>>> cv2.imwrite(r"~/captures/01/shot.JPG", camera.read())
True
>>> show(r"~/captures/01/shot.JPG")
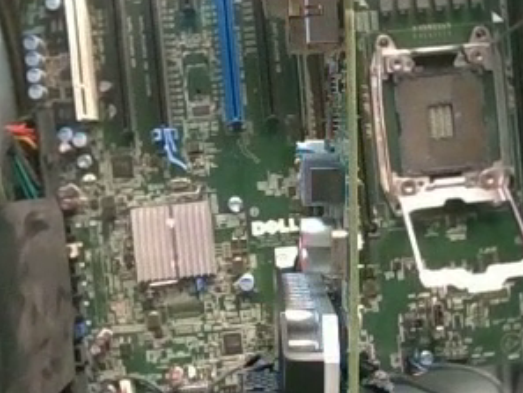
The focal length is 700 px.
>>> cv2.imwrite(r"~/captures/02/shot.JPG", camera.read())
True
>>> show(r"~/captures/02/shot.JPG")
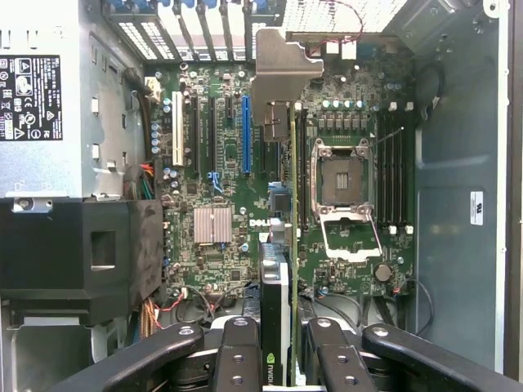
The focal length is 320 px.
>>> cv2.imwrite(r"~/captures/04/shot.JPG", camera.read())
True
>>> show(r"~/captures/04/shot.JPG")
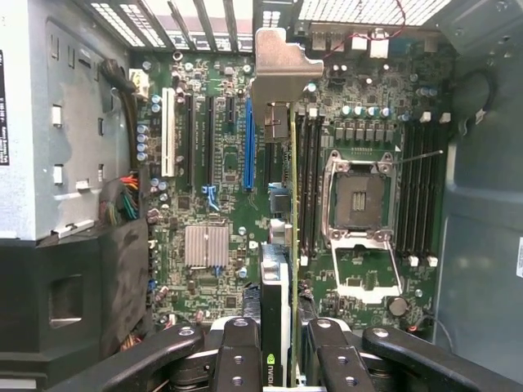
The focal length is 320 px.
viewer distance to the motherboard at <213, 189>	32.7cm
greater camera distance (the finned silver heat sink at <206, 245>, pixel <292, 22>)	the finned silver heat sink at <206, 245>
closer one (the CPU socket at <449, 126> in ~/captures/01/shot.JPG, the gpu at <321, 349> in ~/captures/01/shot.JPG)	the gpu
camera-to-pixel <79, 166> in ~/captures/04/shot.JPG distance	23.8cm
